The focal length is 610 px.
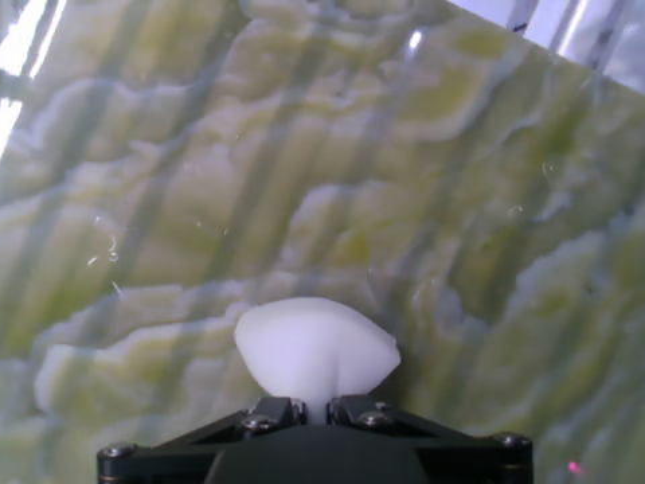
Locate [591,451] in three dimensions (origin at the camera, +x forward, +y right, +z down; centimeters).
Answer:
(27.8, 12.3, 9.5)

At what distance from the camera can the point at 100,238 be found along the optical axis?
275mm

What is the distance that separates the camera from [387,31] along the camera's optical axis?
0.273 meters

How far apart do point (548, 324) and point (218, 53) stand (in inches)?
7.62

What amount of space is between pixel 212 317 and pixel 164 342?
2.4 centimetres

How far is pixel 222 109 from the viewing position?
0.899 ft

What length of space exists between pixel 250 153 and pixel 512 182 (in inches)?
4.71

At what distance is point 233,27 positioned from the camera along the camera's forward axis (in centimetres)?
27.3

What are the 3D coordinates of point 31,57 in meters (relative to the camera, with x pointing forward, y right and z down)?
(0.273, -0.130, -0.083)

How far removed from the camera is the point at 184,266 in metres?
0.275

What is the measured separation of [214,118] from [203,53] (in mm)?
30

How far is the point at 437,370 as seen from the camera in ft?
0.908

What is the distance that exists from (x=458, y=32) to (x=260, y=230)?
0.415ft

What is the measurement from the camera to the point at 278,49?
27.3 cm

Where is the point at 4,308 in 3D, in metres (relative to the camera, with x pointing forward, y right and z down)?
(0.275, -0.143, 0.030)

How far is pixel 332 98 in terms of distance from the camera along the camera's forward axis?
0.899ft

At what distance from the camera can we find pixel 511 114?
0.275 metres

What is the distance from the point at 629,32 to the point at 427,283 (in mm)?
146
